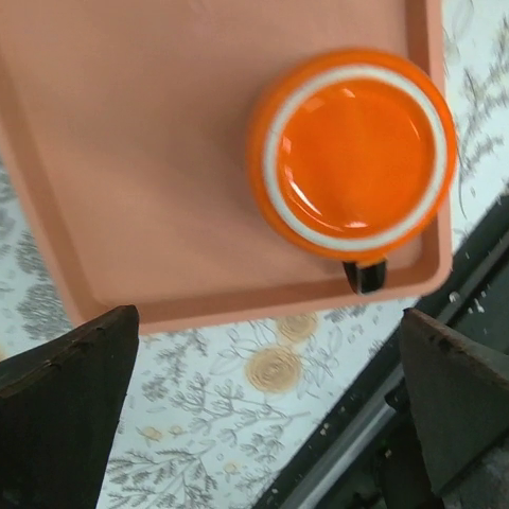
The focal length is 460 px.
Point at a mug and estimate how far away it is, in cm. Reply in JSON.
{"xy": [353, 138], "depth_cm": 17.3}
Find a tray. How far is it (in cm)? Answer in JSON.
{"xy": [119, 82], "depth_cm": 24.2}
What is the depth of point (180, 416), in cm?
33.7
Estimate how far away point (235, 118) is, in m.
0.250
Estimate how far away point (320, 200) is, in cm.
18.0
